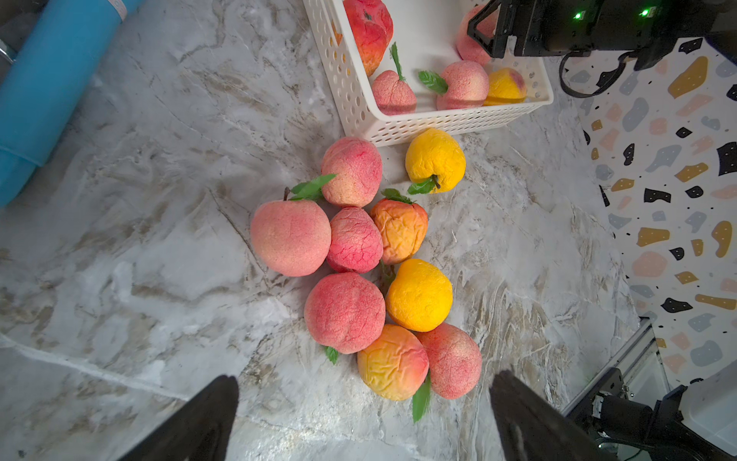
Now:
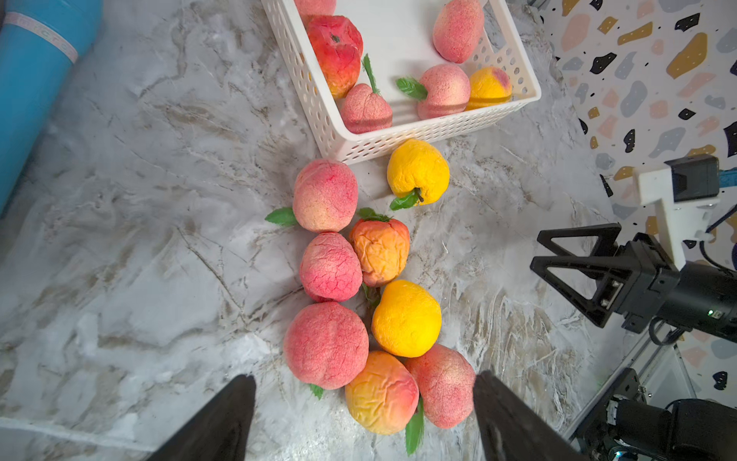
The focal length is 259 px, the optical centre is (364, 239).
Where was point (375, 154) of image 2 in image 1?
[396, 140]
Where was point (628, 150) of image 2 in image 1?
[626, 163]
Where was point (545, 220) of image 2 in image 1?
[547, 221]
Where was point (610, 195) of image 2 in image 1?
[607, 205]
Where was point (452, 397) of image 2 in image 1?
[459, 369]
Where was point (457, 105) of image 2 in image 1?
[475, 101]
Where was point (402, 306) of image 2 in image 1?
[418, 281]
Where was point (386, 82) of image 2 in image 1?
[409, 73]
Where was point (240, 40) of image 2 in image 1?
[275, 17]
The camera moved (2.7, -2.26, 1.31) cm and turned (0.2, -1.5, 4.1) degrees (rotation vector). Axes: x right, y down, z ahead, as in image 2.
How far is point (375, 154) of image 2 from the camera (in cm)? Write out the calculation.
Match in image 1: (396, 140)
Lens distortion: small
Corrected for the turn = (396, 140) rotated by (-0.2, 1.5, -4.1) degrees = (396, 138)
Disparity in x = 396 - 375 = 21 px
Pixels from centre = 396 - 364 = 32 px
Depth = (focal length * move right - pixels from centre * move ahead) / disparity = (259 * 2.7 - 32 * 1.31) / 21 = (699.3 - 41.92) / 21 = 657.38 / 21 = 31.3 cm
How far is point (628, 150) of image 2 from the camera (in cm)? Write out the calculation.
Match in image 1: (626, 163)
Lens distortion: small
Corrected for the turn = (626, 163) rotated by (-0.2, 1.5, -4.1) degrees = (633, 143)
Disparity in y = 143 - 150 = -7 px, too small to triangulate
Depth: about 56.2 cm
